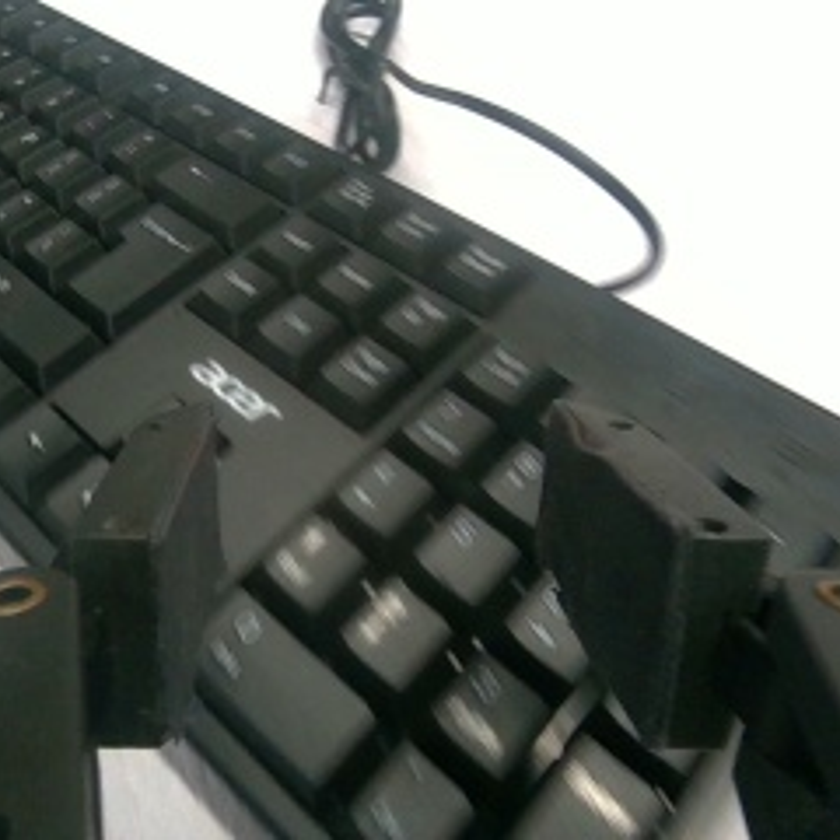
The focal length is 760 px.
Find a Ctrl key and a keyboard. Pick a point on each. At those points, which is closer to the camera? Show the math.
Ctrl key: pixel (292, 708), depth ≈ 12.1 cm
Keyboard: pixel (75, 253), depth ≈ 18.6 cm
Depths: 12.1 < 18.6
Closer: Ctrl key
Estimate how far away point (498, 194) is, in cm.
22.4
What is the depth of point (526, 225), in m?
0.22
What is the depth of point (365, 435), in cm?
15.3
